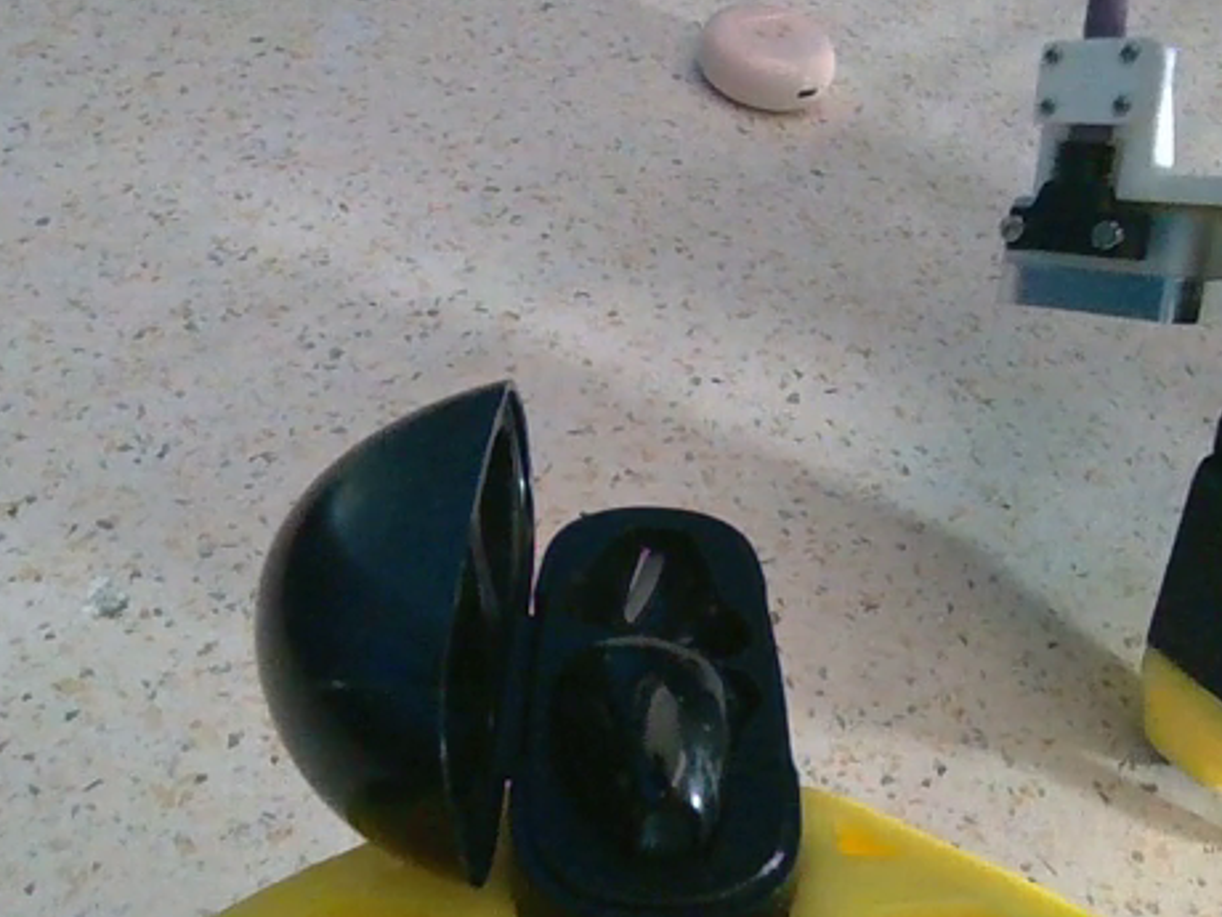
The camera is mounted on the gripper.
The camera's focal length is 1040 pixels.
- The charging case or the small round disc: which one is nearer the camera?
- Should be the charging case.
- Please check if the small round disc's width goes beyond 0.04 m.
- yes
